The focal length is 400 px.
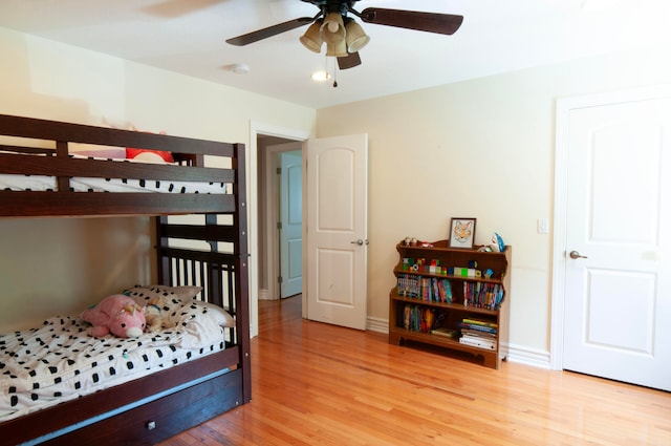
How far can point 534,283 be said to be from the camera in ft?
10.3

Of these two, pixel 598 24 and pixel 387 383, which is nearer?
pixel 598 24

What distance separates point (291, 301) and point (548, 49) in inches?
153

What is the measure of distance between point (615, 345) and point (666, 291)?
1.64 ft

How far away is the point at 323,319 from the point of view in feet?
13.9

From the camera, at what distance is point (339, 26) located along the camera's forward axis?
1.75 meters

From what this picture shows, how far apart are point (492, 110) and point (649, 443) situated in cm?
242

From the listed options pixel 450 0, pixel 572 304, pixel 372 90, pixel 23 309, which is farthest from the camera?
pixel 372 90

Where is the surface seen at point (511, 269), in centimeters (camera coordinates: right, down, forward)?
(141, 37, 321)

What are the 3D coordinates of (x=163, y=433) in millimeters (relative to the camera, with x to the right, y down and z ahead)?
(-902, 1103, 2086)

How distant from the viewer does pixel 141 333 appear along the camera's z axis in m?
2.26

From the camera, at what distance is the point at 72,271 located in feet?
8.76

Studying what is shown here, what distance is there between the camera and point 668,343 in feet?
8.66

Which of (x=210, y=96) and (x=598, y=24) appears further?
(x=210, y=96)

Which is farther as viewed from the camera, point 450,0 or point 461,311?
point 461,311

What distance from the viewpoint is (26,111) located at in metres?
2.40

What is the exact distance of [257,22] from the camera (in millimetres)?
2268

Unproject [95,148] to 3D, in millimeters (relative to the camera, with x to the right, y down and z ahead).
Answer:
(-1456, -453, 2424)

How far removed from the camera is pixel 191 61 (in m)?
2.89

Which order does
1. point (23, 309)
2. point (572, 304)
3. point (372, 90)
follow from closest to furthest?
1. point (23, 309)
2. point (572, 304)
3. point (372, 90)

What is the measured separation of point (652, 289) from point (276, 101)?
341cm

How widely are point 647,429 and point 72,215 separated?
10.4 ft

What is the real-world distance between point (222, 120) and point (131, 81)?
78 cm
